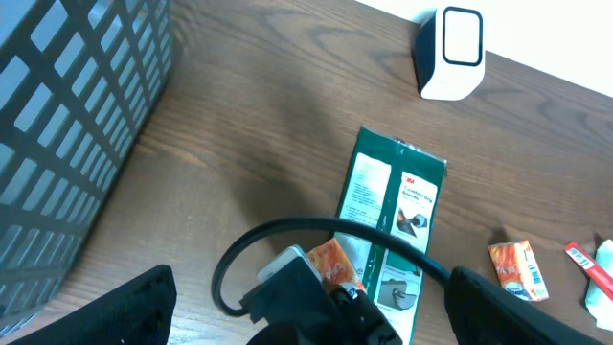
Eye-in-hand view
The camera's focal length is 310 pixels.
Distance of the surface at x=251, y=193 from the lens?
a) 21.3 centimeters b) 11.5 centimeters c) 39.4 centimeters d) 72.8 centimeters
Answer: c)
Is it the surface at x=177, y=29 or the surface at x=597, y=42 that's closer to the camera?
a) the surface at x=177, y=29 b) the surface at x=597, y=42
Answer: a)
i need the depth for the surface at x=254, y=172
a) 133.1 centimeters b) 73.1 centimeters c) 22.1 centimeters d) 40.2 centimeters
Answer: d)
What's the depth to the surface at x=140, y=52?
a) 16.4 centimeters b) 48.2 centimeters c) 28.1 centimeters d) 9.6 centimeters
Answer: c)
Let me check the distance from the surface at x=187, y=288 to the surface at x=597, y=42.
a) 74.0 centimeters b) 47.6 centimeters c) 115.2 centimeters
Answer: a)
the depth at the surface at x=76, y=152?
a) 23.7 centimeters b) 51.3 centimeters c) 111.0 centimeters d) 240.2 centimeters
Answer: a)
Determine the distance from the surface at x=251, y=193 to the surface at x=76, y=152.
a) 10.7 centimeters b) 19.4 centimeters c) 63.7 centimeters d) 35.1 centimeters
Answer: b)
